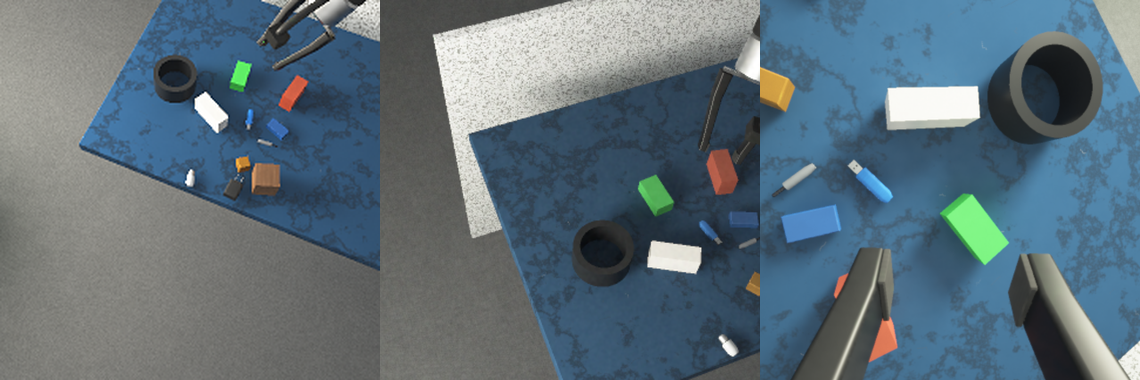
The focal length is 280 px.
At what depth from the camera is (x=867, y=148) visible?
273 mm

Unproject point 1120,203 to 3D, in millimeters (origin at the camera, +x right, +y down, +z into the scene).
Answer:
(204, 16, 362)

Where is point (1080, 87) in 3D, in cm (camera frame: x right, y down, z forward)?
(13.2, -10.5, 30.2)

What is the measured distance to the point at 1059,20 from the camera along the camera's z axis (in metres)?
0.33

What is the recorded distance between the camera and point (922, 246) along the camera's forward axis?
0.29 meters

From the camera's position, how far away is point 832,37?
0.854 ft

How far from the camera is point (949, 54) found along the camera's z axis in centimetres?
29.4

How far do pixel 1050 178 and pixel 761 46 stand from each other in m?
0.32

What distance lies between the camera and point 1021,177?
1.057ft

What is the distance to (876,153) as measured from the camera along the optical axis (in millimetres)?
276

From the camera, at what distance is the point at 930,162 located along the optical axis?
0.958 feet

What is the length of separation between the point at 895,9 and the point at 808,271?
10.71 inches

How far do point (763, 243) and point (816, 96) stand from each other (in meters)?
0.15

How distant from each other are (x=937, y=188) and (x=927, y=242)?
57mm

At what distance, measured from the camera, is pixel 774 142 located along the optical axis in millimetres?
248

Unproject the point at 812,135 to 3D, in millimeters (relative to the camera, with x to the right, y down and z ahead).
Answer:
(-131, -52, 258)
